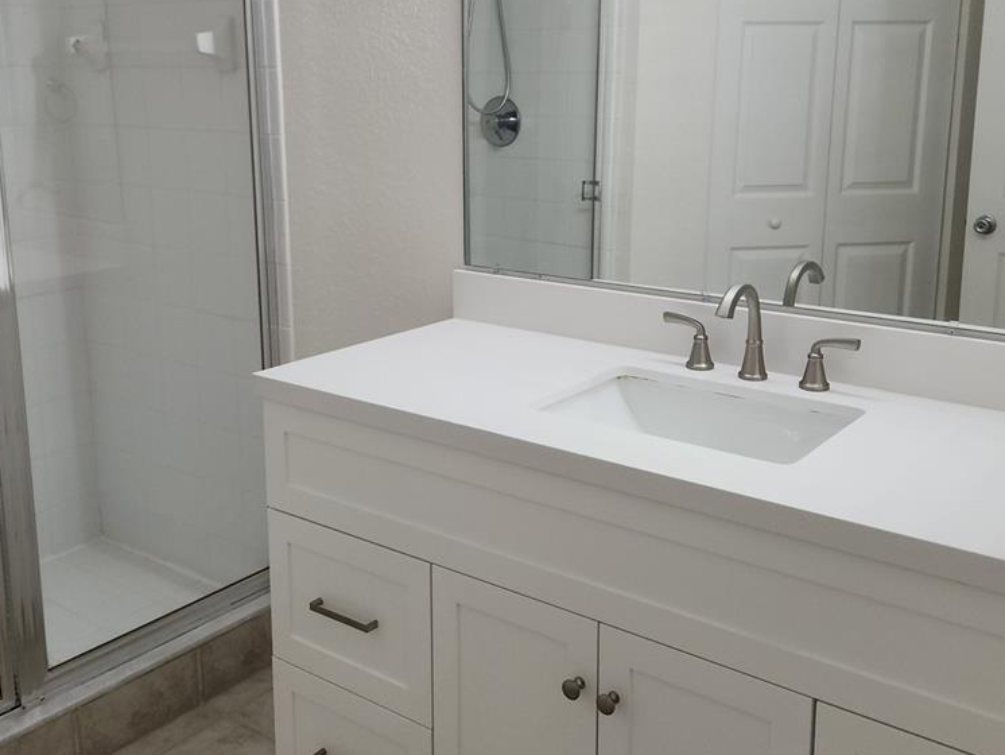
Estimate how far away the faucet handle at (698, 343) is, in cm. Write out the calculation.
Opposite edges: (677, 311), (707, 371)
True size ≈ 11.6 cm
Apparent size = √((707 − 677)² + (371 − 311)²) = 67 px
Focal length ≈ 1070 px
Depth = focal length × true size / apparent size = 1070 × 11.6 / 67 = 185.3 cm
